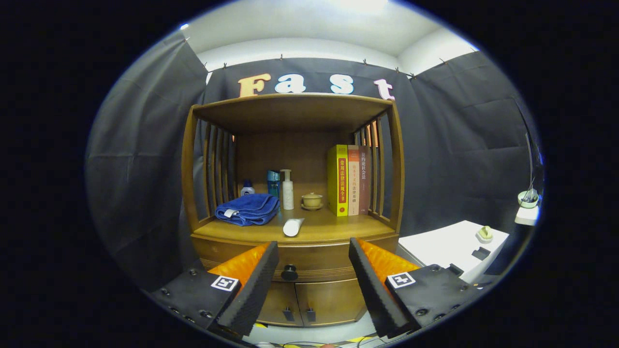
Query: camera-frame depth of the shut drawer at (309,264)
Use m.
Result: 0.339m.
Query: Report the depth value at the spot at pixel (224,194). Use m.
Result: 0.570m.
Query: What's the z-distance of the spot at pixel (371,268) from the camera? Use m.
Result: 0.083m.
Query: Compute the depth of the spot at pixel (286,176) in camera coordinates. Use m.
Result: 0.683m.
